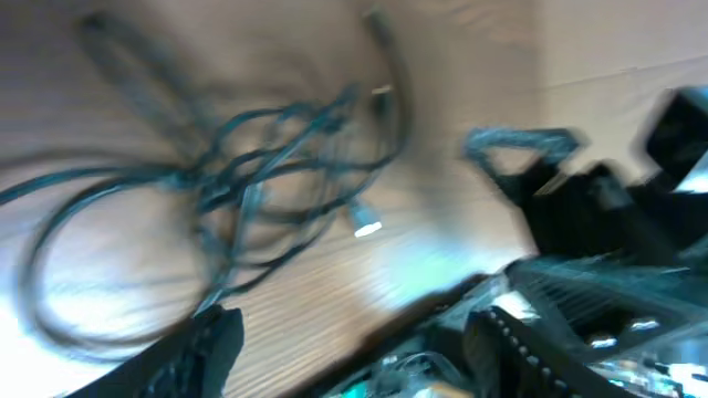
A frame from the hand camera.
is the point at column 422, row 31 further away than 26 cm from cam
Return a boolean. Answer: True
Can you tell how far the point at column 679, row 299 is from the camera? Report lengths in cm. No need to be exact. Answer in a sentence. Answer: The camera sees the point at column 679, row 299 at a depth of 15 cm.
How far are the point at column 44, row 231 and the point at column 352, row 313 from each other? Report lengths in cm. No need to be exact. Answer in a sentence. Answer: The real-world distance between the point at column 44, row 231 and the point at column 352, row 313 is approximately 26 cm.
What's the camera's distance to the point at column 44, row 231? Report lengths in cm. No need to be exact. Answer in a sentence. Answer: The camera is separated from the point at column 44, row 231 by 19 cm.
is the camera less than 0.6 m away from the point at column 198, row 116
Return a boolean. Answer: True
